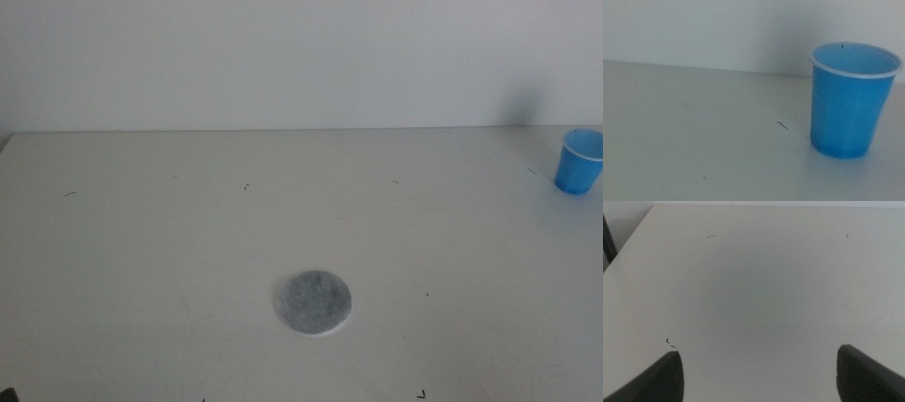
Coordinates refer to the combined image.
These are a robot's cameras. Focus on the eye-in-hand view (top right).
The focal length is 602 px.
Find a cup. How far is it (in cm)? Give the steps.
Position in the image: (852, 101)
Opposite edges: (854, 159), (857, 43)
Span in pixels = √((857 − 854)² + (159 − 43)²) = 116 px
Physical span ≈ 9.3 cm
Distance from the camera = focal length × physical span ÷ span in pixels = 602 × 9.3 ÷ 116 = 48.3 cm
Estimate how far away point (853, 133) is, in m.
0.475
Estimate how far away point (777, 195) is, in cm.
44.2
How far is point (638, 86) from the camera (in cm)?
59.8
